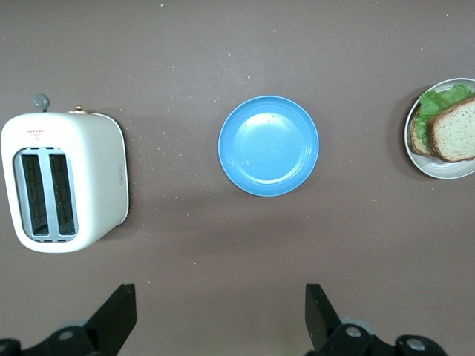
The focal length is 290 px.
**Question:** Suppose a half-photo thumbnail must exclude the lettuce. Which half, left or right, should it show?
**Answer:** left

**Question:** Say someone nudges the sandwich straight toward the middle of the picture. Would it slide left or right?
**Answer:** left

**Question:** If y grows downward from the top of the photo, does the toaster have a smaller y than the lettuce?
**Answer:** no

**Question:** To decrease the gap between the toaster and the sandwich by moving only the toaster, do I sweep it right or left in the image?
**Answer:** right

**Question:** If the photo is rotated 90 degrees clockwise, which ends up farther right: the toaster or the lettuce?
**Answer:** the lettuce

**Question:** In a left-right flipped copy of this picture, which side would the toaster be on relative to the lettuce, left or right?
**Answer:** right

